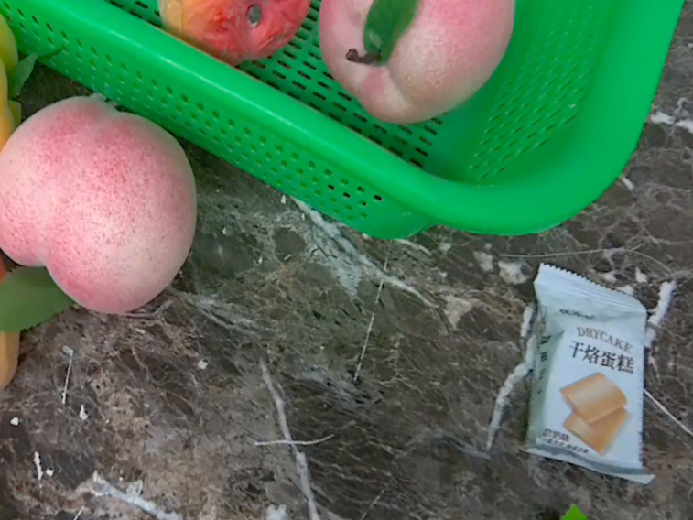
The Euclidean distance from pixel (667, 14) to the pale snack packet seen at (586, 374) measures 14 cm.
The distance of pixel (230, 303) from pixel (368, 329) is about 7 cm.
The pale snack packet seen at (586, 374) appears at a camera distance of 31 cm.
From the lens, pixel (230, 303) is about 28 cm away.
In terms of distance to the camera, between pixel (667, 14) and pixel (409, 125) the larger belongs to pixel (409, 125).
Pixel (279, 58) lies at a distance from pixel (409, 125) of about 7 cm.
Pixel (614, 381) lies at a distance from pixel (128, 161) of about 23 cm.
